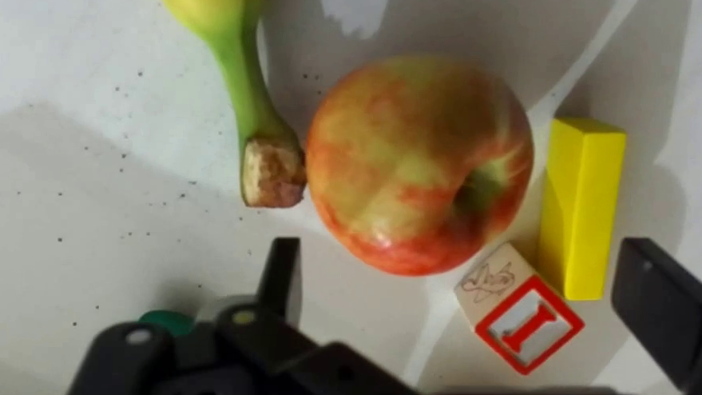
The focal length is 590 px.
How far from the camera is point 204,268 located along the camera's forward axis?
225 mm

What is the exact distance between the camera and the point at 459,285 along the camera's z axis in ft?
0.762

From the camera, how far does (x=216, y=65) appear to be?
20.2cm

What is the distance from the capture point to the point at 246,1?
0.174m

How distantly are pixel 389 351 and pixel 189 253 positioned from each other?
0.295 feet

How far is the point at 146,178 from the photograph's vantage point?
0.213m

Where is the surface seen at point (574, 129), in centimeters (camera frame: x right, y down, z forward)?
(7.5, -2.3, 19.8)

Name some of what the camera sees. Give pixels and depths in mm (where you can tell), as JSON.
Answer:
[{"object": "letter block", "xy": [526, 316], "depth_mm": 209}, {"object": "green cylinder", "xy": [166, 321]}, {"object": "red-and-yellow apple", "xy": [418, 165], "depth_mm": 152}, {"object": "yellow rectangular block", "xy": [581, 208], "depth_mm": 200}]

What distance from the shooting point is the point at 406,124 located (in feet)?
0.499

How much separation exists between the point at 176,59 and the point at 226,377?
0.126 m

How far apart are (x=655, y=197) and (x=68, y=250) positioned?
0.740ft

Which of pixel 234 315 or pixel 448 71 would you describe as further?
pixel 448 71

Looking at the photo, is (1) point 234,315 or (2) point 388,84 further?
(2) point 388,84

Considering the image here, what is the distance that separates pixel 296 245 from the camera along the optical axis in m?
0.152

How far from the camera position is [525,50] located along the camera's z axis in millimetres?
208

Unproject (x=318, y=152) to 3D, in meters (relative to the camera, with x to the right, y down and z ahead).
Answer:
(-0.009, -0.013, 0.165)

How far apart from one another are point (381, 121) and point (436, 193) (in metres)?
0.024

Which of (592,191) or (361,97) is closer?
(361,97)
